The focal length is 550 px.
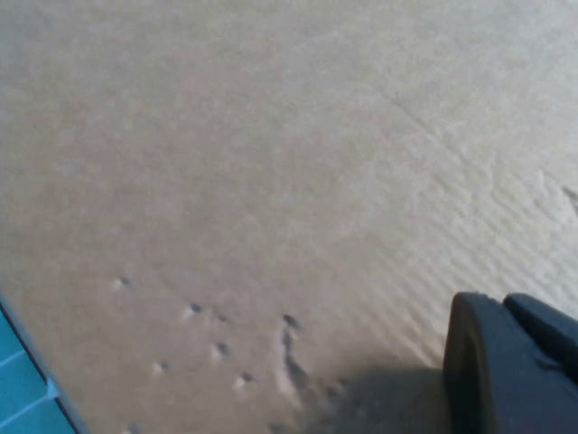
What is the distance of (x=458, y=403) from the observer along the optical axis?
108 millimetres

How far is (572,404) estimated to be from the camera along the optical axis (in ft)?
0.251

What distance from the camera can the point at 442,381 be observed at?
122 millimetres

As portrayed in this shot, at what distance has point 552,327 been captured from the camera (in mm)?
98

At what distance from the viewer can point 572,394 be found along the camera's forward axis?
0.082 meters

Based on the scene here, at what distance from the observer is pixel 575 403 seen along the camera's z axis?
7.6 cm

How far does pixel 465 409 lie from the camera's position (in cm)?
10.3
